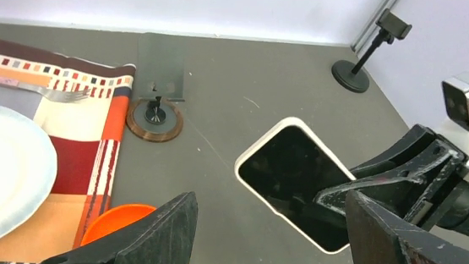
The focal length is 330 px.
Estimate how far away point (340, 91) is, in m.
0.843
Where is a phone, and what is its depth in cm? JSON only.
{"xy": [289, 165], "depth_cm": 28.7}
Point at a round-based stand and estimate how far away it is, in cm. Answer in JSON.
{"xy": [357, 82], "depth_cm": 87.4}
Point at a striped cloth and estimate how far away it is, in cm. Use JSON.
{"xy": [84, 129], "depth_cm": 49.8}
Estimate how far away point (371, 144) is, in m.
0.766
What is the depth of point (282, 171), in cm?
28.9
